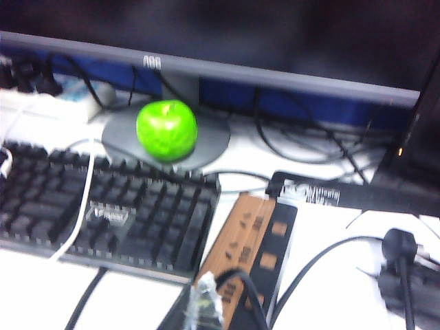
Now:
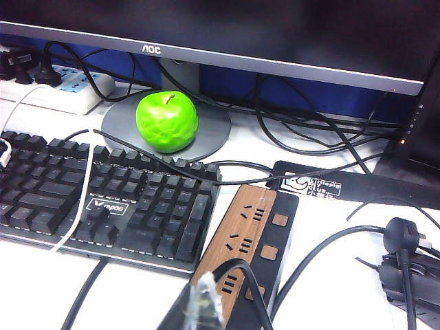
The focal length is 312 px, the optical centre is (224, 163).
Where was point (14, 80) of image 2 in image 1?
[16, 88]
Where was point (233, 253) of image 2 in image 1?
[232, 261]
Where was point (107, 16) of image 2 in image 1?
[109, 27]
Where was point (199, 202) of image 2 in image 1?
[198, 210]
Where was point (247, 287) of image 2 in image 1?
[246, 296]
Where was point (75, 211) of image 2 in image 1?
[75, 219]
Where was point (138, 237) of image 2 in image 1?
[138, 246]
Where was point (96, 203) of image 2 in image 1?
[96, 212]
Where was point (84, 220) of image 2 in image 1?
[84, 230]
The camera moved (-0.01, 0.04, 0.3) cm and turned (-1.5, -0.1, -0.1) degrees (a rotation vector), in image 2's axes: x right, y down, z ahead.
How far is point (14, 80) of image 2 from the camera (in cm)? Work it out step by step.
Match in image 1: (16, 88)
Lens distortion: small
Without the rotation = (16, 88) rotated by (1.5, 0.1, 0.1) degrees = (16, 79)
Disparity in x = 16 − 14 = 2 px, too small to triangulate
Depth ≈ 52.3 cm
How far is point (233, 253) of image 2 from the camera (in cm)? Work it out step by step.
Match in image 1: (232, 261)
Lens distortion: small
Without the rotation = (232, 261) rotated by (1.5, 0.1, 0.1) degrees = (232, 252)
Disparity in x = 232 − 233 = -1 px, too small to triangulate
Depth ≈ 29.1 cm
